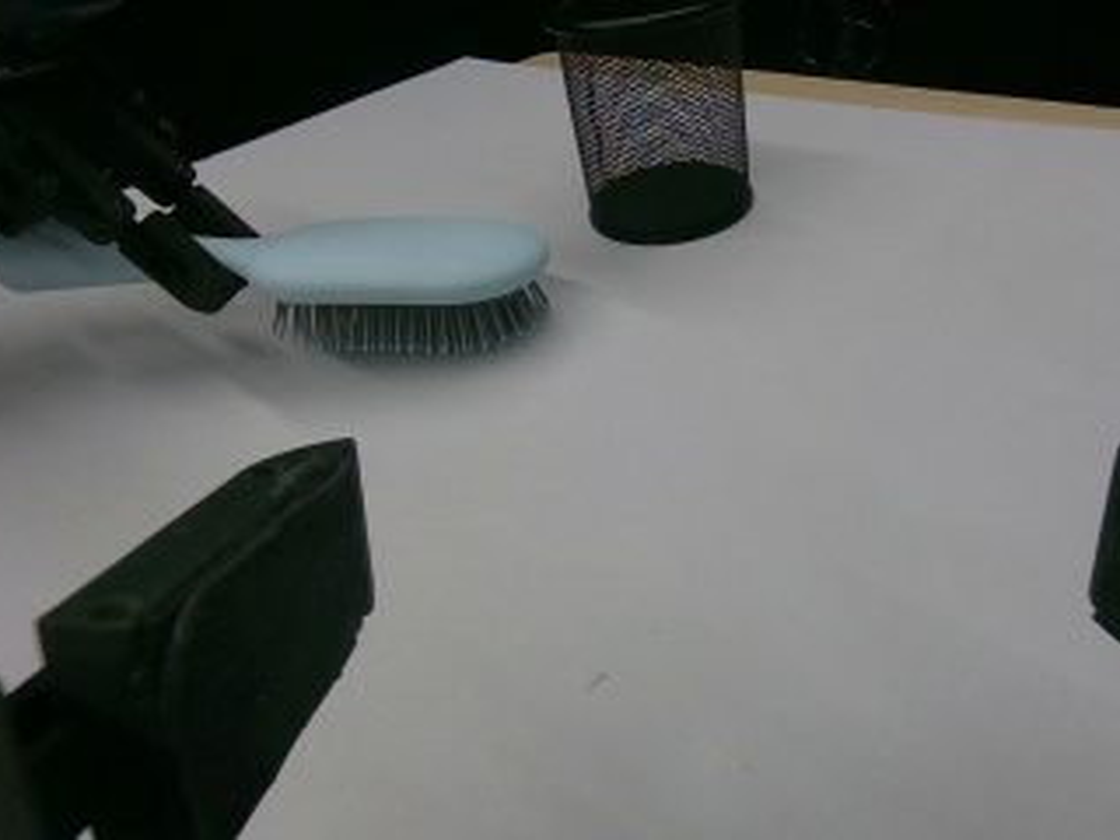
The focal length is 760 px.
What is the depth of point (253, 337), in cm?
34.2
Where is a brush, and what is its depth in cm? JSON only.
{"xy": [400, 285], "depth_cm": 28.4}
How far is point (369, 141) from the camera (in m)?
0.530
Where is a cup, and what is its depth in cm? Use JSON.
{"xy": [649, 54], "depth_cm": 30.2}
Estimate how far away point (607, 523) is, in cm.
22.8
